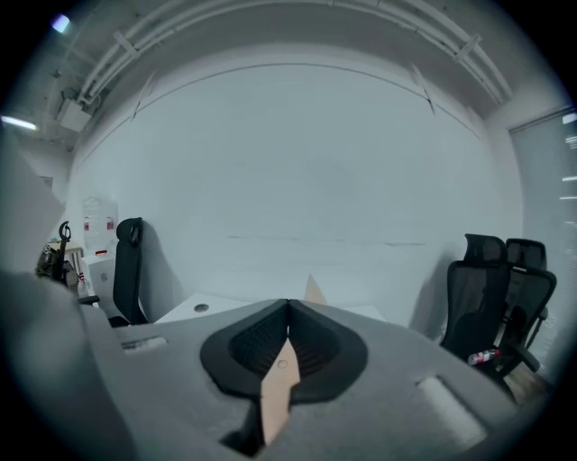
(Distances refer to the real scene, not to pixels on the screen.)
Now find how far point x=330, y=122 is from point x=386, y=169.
around 347 mm

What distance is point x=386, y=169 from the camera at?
around 535 mm

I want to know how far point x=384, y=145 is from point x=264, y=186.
around 623 mm

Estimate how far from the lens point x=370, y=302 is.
around 565 mm

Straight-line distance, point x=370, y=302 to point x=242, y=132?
around 1032 mm

